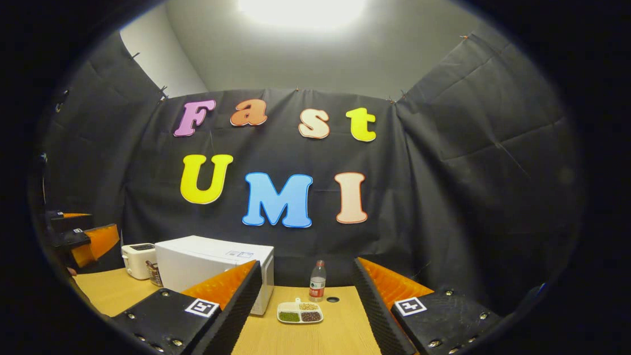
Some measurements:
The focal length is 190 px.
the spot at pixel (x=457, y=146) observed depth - 25.2 in
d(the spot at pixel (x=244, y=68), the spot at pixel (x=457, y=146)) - 100.5 in
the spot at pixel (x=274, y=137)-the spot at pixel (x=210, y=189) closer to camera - the spot at pixel (x=210, y=189)
